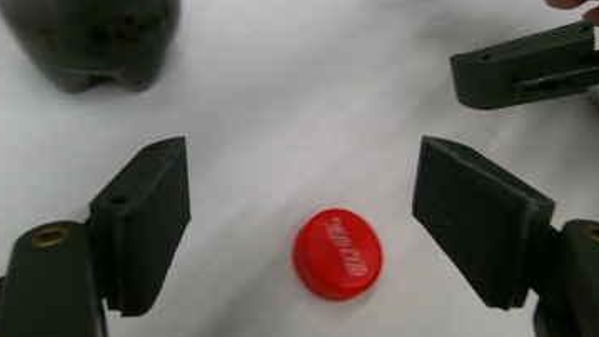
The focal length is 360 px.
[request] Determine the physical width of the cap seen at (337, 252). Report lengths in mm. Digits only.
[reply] 30
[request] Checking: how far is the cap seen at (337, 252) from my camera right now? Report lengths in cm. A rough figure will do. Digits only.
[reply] 12
